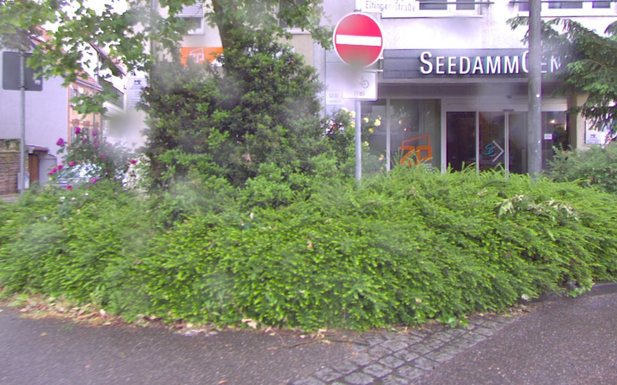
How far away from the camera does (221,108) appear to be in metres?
6.26

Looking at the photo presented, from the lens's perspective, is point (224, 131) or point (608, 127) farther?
point (608, 127)

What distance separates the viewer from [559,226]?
218 inches

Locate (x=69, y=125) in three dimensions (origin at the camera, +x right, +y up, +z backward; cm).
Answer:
(-1509, 403, -2983)

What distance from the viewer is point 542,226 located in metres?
5.45

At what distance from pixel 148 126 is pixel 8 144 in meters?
25.7

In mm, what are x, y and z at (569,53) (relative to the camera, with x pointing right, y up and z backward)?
(4448, 2316, -9000)

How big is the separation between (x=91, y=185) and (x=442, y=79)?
7.79 meters

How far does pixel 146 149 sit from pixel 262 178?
6.27 ft

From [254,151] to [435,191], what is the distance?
2007 millimetres

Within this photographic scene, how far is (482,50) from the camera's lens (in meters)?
11.1

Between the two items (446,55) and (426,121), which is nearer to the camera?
(446,55)

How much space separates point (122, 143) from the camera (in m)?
7.73

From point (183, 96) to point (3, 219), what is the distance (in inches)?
108

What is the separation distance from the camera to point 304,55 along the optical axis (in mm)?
6236

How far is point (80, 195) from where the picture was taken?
5.78m

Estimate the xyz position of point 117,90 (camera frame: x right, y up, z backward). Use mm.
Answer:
(-2498, 1273, -6198)

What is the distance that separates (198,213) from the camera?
200 inches

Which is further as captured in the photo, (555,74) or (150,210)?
(555,74)

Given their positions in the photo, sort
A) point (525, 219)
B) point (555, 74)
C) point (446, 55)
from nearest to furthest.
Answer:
point (525, 219) < point (555, 74) < point (446, 55)

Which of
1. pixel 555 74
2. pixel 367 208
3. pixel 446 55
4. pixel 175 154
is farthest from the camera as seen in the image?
pixel 446 55

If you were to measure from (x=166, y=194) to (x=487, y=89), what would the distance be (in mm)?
10444

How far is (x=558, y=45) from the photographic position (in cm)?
893
